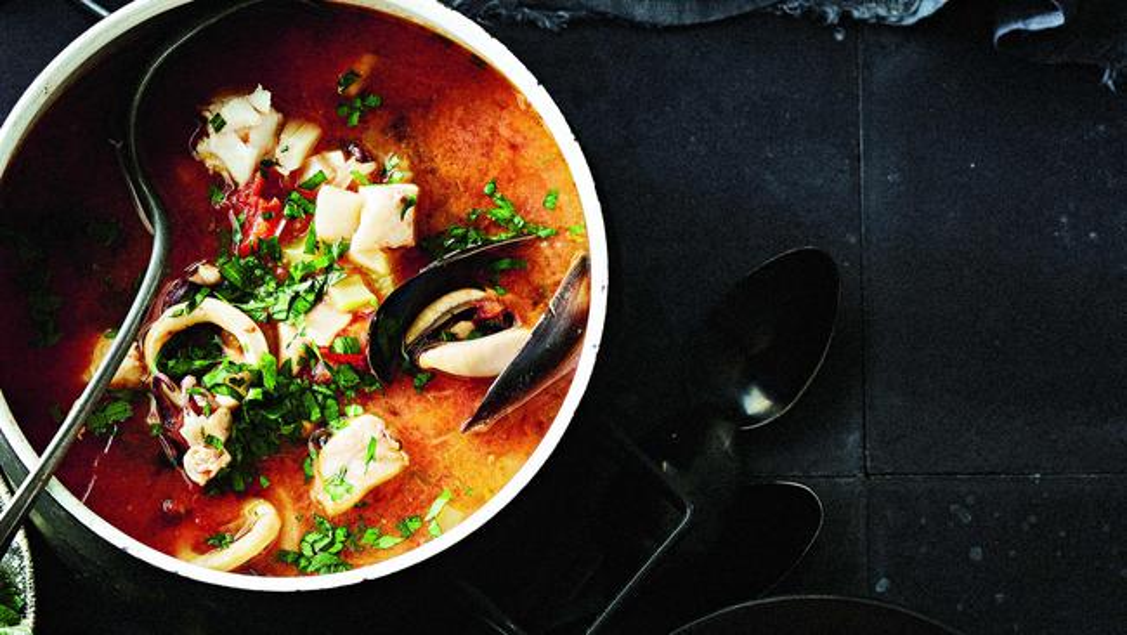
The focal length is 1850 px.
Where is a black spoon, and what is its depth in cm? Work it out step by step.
Position in the image: (768, 337)
Edge pixels: (722, 417), (820, 250)
Size in pixels = √((820 − 722)² + (417 − 250)²) = 194 px
Actual size ≈ 7.8 cm
Distance = focal length × actual size ÷ size in pixels = 1850 × 7.8 ÷ 194 = 74.4 cm
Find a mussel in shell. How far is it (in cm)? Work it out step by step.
Position in the image: (479, 332)
Edge pixels: (370, 327), (581, 335)
Size in pixels = √((581 − 370)² + (335 − 327)²) = 211 px
Actual size ≈ 7.0 cm
Distance = focal length × actual size ÷ size in pixels = 1850 × 7.0 ÷ 211 = 61.4 cm
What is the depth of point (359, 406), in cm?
62.0
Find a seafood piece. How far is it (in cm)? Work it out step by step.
Position in the image: (354, 464)
Edge pixels: (318, 504), (387, 429)
Size in pixels = √((387 − 318)² + (504 − 429)²) = 102 px
Actual size ≈ 3.3 cm
Distance = focal length × actual size ÷ size in pixels = 1850 × 3.3 ÷ 102 = 59.9 cm
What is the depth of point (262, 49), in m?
0.628
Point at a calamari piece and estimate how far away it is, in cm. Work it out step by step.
Position in the image: (205, 316)
Edge pixels: (149, 328), (260, 330)
Size in pixels = √((260 − 149)² + (330 − 328)²) = 111 px
Actual size ≈ 3.7 cm
Distance = focal length × actual size ÷ size in pixels = 1850 × 3.7 ÷ 111 = 61.7 cm
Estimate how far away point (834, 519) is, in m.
0.768
